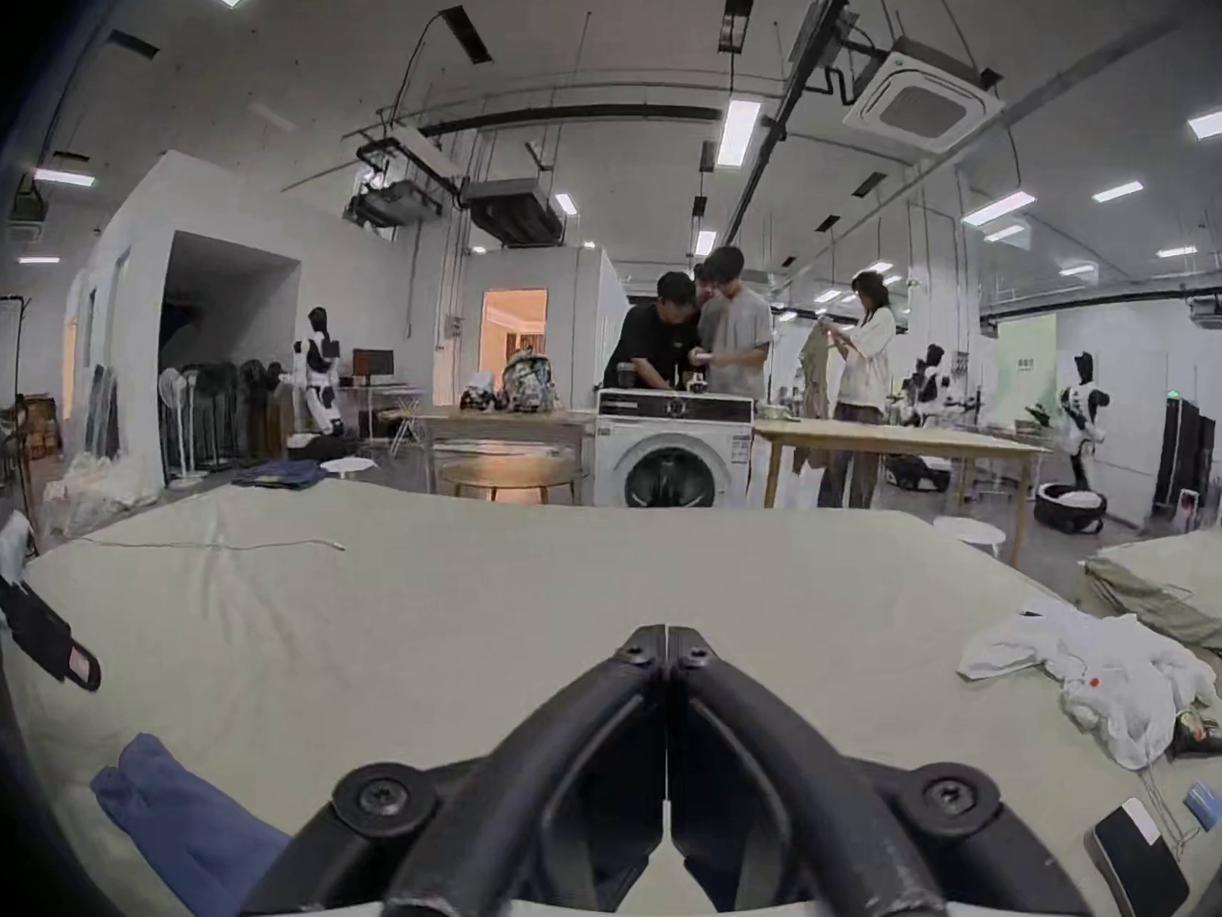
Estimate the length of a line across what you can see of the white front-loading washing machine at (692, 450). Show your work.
Real size ≈ 58.3 cm
Edges: (595, 447), (750, 452)
Size in the image = √((750 - 595)² + (452 - 447)²) = 155 px
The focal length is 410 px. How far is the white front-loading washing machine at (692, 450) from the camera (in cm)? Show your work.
Depth = focal length · real size / size in the image = 410 · 58.3 / 155 = 154.2 cm
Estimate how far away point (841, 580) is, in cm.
63.8
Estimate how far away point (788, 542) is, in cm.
81.1
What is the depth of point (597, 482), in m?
1.538
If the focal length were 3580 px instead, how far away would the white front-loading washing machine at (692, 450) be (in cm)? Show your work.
Depth = focal length · real size / size in the image = 3580 · 58.3 / 155 = 1346.5 cm
